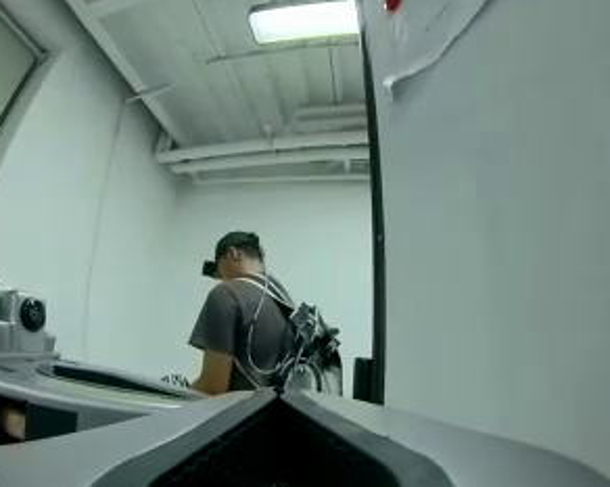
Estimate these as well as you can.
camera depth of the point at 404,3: 29.9 centimetres
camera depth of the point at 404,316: 24.9 centimetres
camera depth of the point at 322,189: 243.9 centimetres
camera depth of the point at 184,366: 207.4 centimetres
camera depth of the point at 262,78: 201.2 centimetres
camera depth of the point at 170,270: 233.2 centimetres
